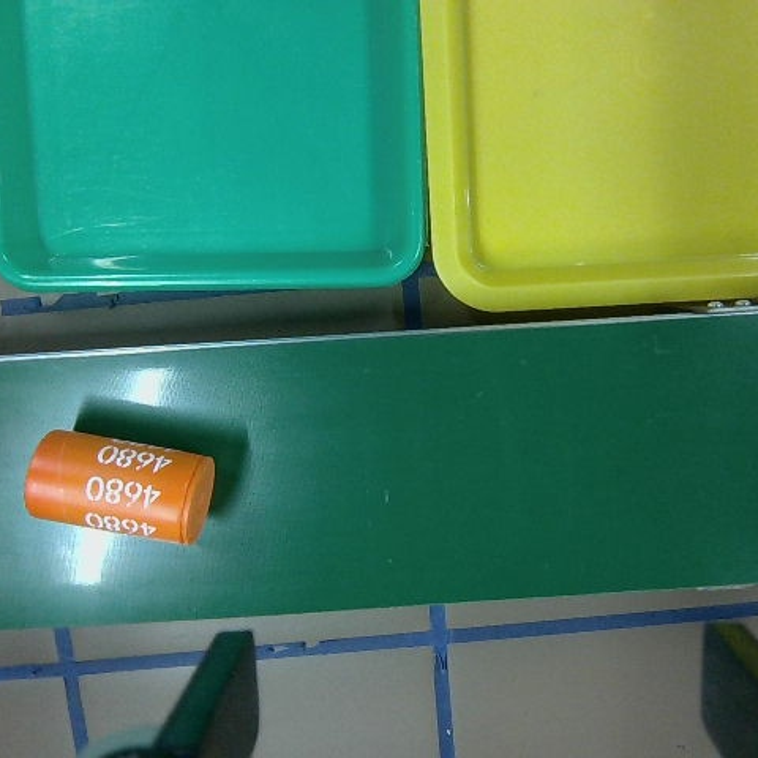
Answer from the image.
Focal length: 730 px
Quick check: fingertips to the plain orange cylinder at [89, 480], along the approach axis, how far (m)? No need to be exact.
0.21 meters

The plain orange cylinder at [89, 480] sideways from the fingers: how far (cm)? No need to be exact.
Left by 18 centimeters

